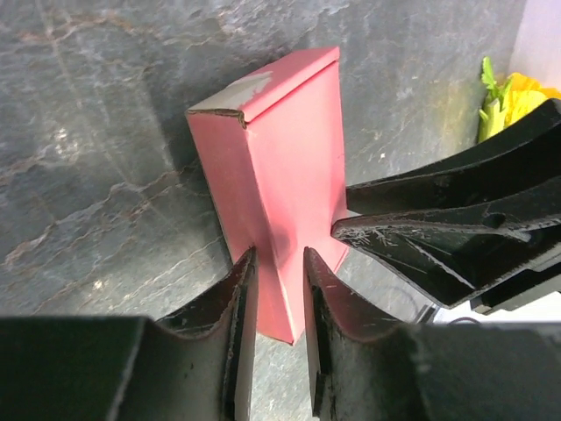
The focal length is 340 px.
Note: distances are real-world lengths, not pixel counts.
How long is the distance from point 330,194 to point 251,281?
8.4 cm

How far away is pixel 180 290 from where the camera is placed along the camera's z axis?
6.28 inches

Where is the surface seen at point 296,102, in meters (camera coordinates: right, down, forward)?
(0.004, -0.043, 0.134)

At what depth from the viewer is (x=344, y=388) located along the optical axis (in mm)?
60

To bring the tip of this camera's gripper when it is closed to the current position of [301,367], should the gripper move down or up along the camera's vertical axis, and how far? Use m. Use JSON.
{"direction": "down", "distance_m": 0.113}

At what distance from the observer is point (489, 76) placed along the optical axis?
19.14 inches

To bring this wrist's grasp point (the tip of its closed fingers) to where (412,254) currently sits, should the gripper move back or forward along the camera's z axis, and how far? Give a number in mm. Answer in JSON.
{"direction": "forward", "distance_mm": 42}

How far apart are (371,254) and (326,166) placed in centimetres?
6.1

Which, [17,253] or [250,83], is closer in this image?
[17,253]

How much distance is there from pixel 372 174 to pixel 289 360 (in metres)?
0.164

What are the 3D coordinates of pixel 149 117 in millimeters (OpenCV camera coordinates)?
(-50, -34, 124)

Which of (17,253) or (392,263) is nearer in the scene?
(17,253)

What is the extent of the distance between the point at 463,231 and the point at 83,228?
0.159 metres

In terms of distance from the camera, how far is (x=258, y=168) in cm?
12.2

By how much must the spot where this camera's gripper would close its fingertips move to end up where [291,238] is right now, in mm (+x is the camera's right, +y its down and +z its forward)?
(5, -7, 6)

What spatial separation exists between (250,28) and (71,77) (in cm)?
7.8

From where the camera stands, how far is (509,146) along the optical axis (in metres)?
0.171

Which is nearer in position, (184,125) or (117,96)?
(117,96)

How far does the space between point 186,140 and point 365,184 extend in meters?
0.111

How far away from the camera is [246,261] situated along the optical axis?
0.123m

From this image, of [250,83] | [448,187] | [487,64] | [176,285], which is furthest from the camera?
[487,64]

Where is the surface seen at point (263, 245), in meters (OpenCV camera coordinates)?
(-0.009, 0.014, 0.144)

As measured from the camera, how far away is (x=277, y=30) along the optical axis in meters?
0.160

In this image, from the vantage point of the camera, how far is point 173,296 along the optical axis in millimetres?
158

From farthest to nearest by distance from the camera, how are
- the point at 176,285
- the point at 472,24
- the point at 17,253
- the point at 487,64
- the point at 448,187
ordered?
the point at 487,64 → the point at 472,24 → the point at 448,187 → the point at 176,285 → the point at 17,253

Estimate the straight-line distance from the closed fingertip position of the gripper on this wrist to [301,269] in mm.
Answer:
25

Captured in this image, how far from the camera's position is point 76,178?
111 mm
